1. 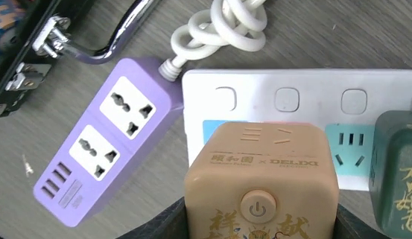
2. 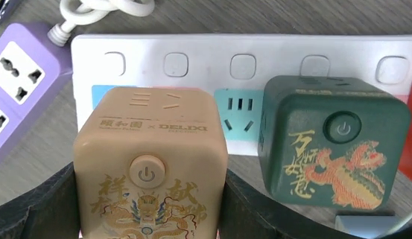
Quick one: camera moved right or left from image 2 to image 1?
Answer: Left.
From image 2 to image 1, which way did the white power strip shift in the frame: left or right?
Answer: Right.
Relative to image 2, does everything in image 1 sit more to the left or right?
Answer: Right.
